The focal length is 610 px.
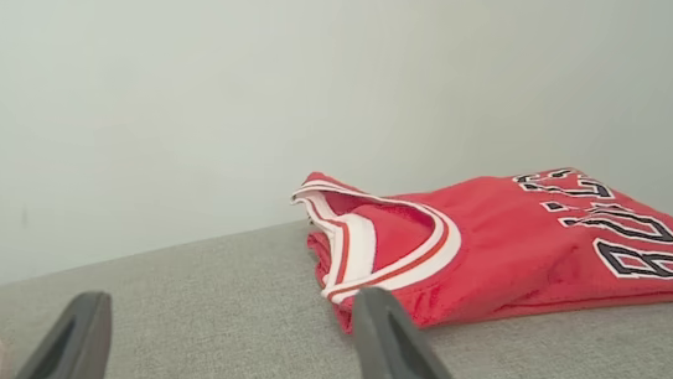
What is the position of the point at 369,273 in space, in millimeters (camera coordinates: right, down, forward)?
(17, 42, 308)

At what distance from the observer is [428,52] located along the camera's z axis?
0.638 metres

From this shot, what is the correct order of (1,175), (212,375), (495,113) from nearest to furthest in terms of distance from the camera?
1. (212,375)
2. (1,175)
3. (495,113)

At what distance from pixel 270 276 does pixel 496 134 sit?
38.4 cm

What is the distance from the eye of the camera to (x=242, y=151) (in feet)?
2.020

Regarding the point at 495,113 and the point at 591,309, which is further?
the point at 495,113

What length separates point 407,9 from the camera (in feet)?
2.035

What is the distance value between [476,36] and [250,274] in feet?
1.244

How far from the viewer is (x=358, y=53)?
620mm

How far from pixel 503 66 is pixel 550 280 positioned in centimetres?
38.7

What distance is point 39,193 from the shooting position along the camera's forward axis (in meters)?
0.572

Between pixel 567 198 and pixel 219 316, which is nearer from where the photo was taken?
pixel 219 316

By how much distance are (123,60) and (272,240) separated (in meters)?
0.250

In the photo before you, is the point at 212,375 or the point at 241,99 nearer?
the point at 212,375

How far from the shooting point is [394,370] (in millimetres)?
89

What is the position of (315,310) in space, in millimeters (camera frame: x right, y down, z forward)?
(-11, 66, 331)

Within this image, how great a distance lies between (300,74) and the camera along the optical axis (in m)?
0.610

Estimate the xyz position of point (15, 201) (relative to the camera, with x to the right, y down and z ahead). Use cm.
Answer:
(-31.4, 0.8, 56.8)

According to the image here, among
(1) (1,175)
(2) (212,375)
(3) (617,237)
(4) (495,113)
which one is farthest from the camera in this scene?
(4) (495,113)

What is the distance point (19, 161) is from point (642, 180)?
2.192ft

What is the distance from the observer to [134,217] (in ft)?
1.981

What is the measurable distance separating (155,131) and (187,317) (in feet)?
0.977

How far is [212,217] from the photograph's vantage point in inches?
24.61
